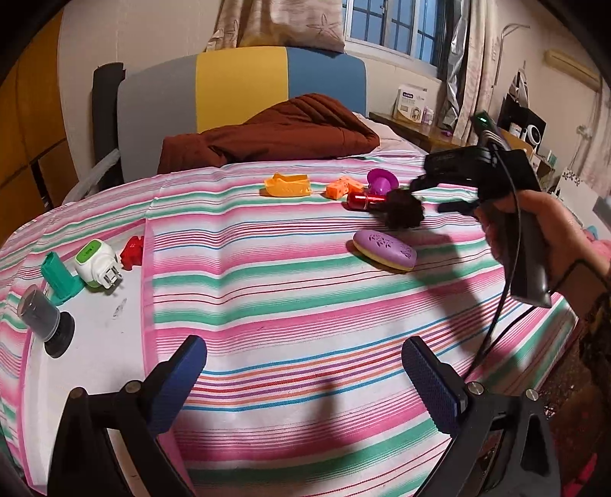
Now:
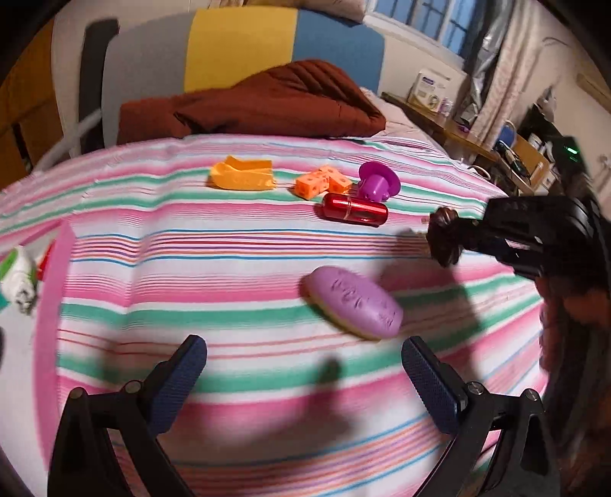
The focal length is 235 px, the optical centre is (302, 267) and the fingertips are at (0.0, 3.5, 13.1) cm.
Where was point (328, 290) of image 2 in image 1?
[367, 239]
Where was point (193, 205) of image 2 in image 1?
[255, 207]
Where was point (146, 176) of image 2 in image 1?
[204, 192]
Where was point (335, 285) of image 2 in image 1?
[371, 236]
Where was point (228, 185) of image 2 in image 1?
[278, 193]
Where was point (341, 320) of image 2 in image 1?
[379, 260]
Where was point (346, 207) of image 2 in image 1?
[364, 201]
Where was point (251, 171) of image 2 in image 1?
[295, 182]
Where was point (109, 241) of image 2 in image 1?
[190, 233]
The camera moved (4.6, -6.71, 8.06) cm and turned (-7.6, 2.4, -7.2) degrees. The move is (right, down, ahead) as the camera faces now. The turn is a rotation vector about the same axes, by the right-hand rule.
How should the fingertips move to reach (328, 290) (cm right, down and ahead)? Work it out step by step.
Match in image 1: (367, 239)
Lens distortion: small
With the camera's turn undone = (367, 239) rotated by (7.6, -2.4, 7.2) degrees = (363, 215)
Disparity in y = 215 − 290 = -75 px
Pixels from centre = 215 − 267 = -52 px
Depth = (focal length × move down − pixels from centre × move ahead) ÷ disparity = (235 × (-6.71) − (-52) × 8.06) ÷ (-75) = (-1576.85 − (-419.12)) ÷ (-75) = -1157.73 ÷ (-75) = 15.4 cm
Right of the camera = (x − centre x) × depth ÷ focal length = (328 − 302) × 15.4 ÷ 235 = 1.7 cm
Down from the camera = (y − centre y) × depth ÷ focal length = (290 − 267) × 15.4 ÷ 235 = 1.5 cm
From the fingertips = (right, down, depth) − fingertips = (1.7, 1.5, 15.4) − (0.0, 3.5, 13.1) = (1.7, -2.0, 2.3) cm
Would closing now pinch that exact spot? no
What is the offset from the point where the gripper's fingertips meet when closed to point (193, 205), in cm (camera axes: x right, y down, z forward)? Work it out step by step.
Match in image 1: (255, 207)
Lens distortion: too large to triangulate
Depth by eye ≈ 21.2 cm
Right of the camera ≈ -11.0 cm
Down from the camera ≈ -6.3 cm
From the fingertips = (right, down, depth) − fingertips = (-11.0, -6.3, 21.2) − (0.0, 3.5, 13.1) = (-11.0, -9.8, 8.1) cm
Would closing now pinch that exact spot? no
